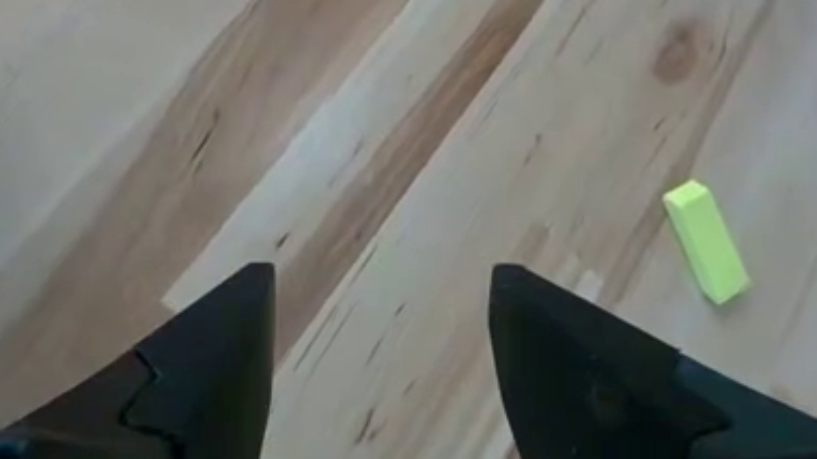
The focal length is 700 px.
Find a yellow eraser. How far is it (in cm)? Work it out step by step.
Location: (697, 218)
Edges: (681, 185), (731, 297)
Apparent size = sqrt((731 - 681)^2 + (297 - 185)^2) = 123 px
Real size: about 5.2 cm
Depth = focal length * real size / apparent size = 700 * 5.2 / 123 = 29.6 cm
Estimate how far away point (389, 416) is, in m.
0.244
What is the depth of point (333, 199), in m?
0.251
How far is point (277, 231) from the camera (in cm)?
24.2
